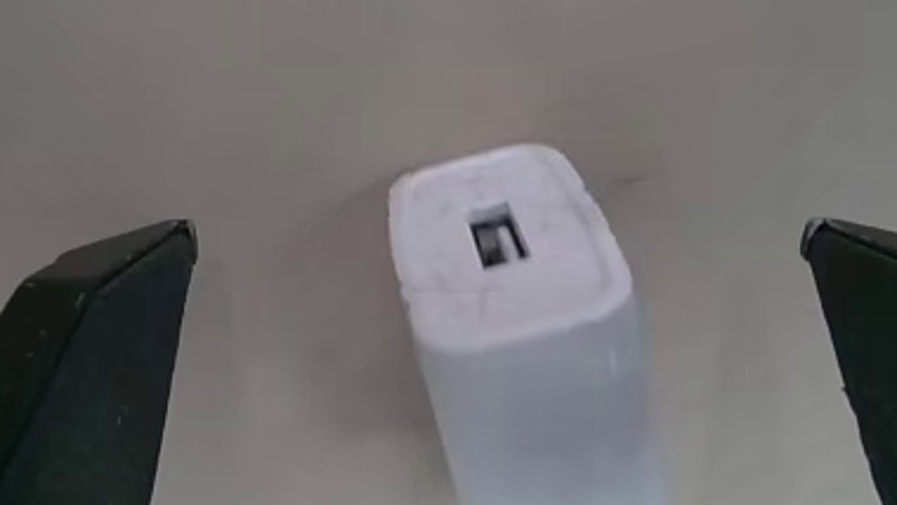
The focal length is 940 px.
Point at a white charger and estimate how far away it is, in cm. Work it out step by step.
Position in the image: (522, 381)
Edge pixels: (436, 421), (644, 368)
Size in the image = sqrt((644 - 436)^2 + (421 - 368)^2) = 215 px
Real size: about 2.0 cm
Distance from the camera = focal length * real size / size in the image = 940 * 2.0 / 215 = 8.7 cm
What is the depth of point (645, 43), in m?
0.11
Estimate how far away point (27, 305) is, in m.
0.07
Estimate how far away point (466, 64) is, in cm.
10.7
